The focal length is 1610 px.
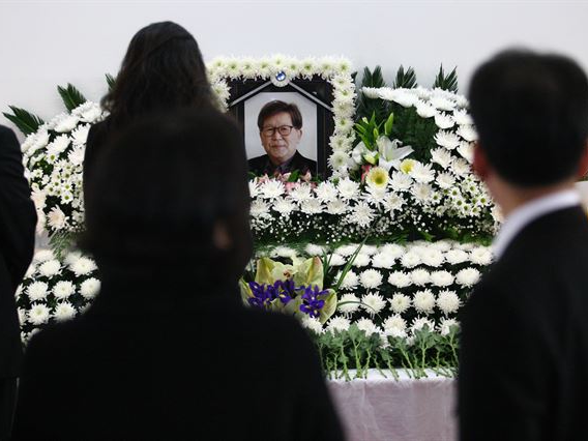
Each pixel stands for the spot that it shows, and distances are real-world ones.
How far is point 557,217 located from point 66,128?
17.3 feet

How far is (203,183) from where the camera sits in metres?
2.01

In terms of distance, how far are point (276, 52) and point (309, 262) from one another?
3.10 meters

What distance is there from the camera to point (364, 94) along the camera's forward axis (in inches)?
323

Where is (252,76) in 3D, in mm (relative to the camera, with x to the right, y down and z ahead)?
(-209, -721, 8015)

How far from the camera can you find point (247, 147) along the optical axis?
8.03m

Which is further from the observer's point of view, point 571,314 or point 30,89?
point 30,89

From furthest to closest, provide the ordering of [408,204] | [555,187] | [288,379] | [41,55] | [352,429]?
[41,55] → [408,204] → [352,429] → [555,187] → [288,379]

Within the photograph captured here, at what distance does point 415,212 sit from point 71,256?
1.49 meters

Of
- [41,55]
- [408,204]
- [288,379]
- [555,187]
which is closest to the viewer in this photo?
[288,379]

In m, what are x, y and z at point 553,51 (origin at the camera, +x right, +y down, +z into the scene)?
(0.40, -0.26, 2.46)

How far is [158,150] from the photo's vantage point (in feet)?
6.68

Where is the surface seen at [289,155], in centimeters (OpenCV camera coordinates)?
(-2, -32, 795)

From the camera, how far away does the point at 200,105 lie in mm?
4047

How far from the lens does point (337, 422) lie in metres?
2.08

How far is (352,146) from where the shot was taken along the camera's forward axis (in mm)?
7981

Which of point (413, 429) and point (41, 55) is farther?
point (41, 55)

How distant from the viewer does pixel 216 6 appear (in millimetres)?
8711

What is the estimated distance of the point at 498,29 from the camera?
878 cm

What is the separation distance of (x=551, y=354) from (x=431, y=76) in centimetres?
665

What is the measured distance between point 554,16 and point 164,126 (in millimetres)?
6975

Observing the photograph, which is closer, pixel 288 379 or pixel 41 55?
pixel 288 379

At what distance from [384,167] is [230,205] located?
513 cm
